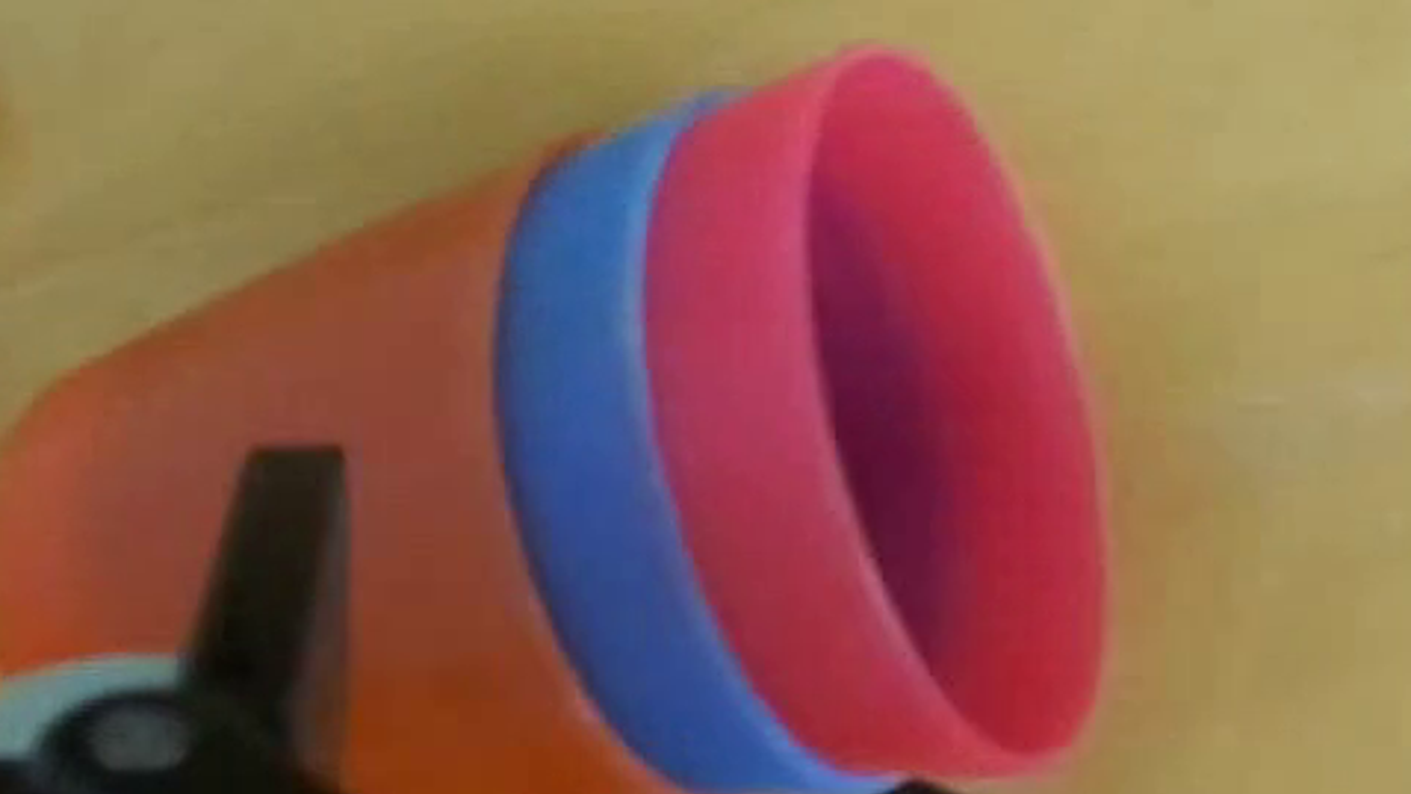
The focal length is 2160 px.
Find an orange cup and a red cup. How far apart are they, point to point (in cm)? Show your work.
Orange cup: at (340, 352), depth ~ 22.7 cm
Red cup: at (957, 411), depth ~ 24.6 cm
Gap across the image ~ 6.9 cm
Depth gap = 24.6 - 22.7 = 1.9 cm
Total distance = sqrt(gap across the image**2 + depth gap**2) = sqrt(6.9**2 + 1.9**2) = 7.2 cm
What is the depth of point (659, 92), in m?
0.279
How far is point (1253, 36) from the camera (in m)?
0.250
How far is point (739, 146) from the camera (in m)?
0.210
